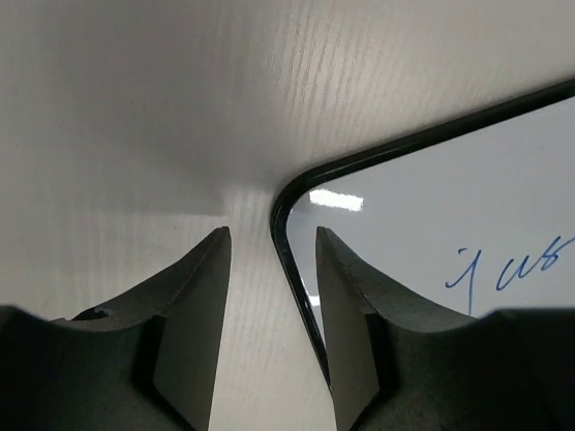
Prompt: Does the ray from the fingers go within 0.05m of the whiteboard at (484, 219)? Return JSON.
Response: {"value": false}

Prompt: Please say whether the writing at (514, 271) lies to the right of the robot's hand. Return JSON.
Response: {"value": true}

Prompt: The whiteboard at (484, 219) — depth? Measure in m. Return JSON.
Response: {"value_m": 0.183}

